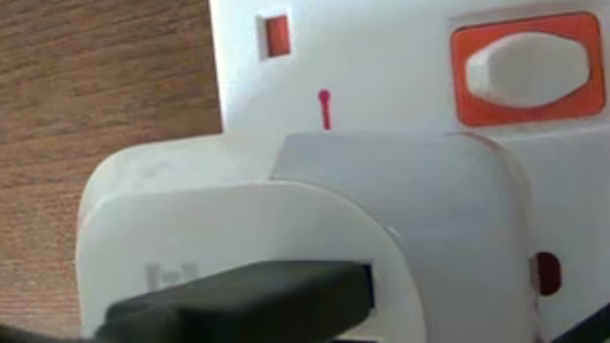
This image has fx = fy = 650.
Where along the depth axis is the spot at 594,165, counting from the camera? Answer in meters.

That's 0.103 metres.

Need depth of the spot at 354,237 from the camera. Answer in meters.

The camera is 0.077 metres from the spot at 354,237.

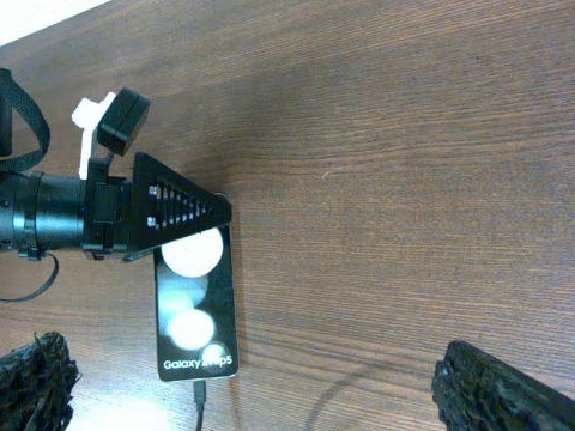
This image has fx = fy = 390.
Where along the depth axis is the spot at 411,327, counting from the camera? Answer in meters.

That's 0.291 metres.

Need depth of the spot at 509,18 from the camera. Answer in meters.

The camera is 0.290 metres from the spot at 509,18.

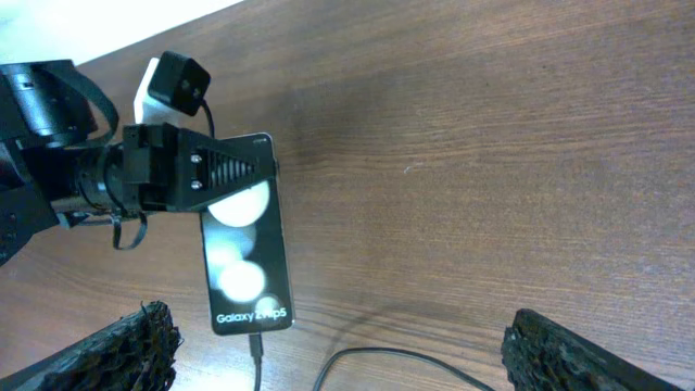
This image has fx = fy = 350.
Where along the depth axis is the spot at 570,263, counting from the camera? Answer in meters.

That's 0.261 metres.

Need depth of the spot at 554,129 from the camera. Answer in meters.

The camera is 0.279 metres from the spot at 554,129.

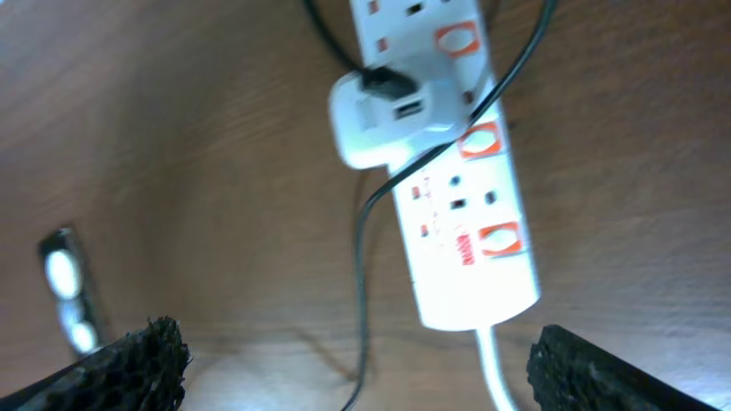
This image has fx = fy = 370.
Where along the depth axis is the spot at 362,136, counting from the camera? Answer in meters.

That's 0.187 metres.

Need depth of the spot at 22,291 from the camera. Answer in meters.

The camera is 0.473 metres from the spot at 22,291.

